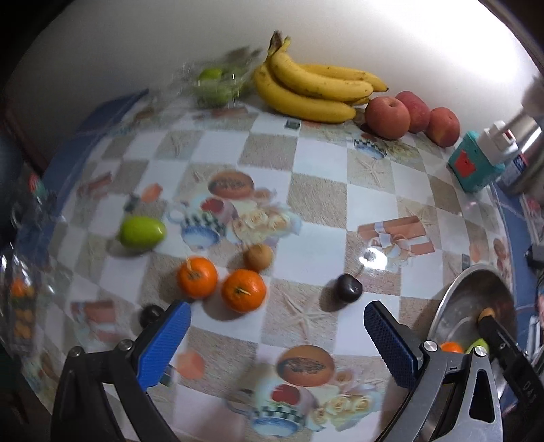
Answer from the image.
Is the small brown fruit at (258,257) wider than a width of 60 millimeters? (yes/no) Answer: no
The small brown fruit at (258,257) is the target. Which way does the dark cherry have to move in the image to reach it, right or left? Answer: left
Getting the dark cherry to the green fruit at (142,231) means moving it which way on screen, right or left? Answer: left
